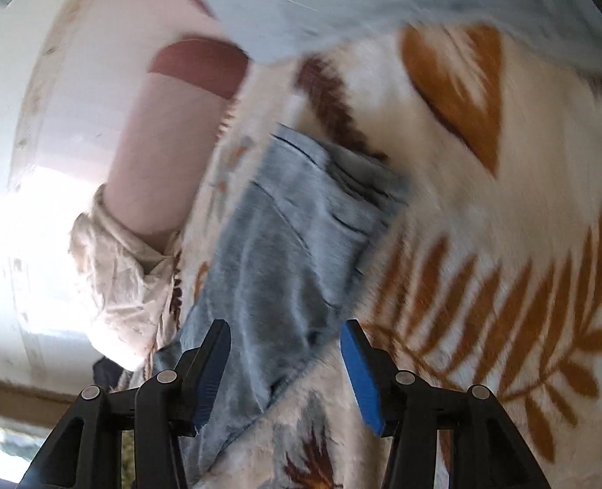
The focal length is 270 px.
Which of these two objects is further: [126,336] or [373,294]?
[126,336]

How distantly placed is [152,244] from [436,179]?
1.859 feet

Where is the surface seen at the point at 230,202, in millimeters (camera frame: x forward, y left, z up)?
(332, 89, 54)

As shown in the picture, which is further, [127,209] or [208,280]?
[127,209]

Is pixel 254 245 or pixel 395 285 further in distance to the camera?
pixel 254 245

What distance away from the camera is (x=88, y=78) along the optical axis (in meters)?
0.468

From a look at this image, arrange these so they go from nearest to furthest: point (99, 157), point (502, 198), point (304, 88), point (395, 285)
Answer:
point (502, 198)
point (395, 285)
point (304, 88)
point (99, 157)

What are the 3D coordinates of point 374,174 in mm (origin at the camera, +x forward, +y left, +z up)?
(155, -45, 42)

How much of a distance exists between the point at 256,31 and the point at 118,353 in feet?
2.463

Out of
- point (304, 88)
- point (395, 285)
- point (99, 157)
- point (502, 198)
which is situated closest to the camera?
point (502, 198)

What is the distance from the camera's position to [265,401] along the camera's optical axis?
0.594ft

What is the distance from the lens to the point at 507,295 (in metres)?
0.090

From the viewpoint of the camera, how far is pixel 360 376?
3.27 inches

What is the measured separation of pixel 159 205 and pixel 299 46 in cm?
40.9

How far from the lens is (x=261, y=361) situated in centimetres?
18.2

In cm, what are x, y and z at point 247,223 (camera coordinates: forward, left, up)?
(25.6, 5.1, 2.0)

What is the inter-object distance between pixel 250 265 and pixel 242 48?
36.8 centimetres

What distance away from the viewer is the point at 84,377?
3.208ft

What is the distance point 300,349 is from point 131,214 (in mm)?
507

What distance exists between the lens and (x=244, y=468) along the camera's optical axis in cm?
18.8

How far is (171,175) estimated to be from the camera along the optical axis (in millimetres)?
483

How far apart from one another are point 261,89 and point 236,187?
0.560ft

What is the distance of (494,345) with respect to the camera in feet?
0.291
